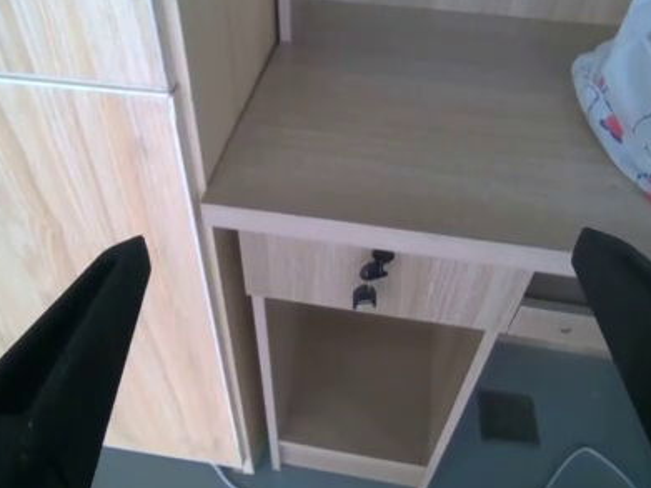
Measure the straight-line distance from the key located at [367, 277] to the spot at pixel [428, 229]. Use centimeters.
roughly 7.7 centimeters
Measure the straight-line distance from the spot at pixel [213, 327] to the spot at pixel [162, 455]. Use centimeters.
roughly 46.3 centimeters
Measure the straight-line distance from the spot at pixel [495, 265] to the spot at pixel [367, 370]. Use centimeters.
roughly 57.2 centimeters
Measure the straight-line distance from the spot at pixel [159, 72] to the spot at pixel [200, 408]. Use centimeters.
roughly 55.4 centimeters
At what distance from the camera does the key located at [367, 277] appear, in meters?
roughly 0.530 meters
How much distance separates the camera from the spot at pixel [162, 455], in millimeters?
roughly 975 millimeters
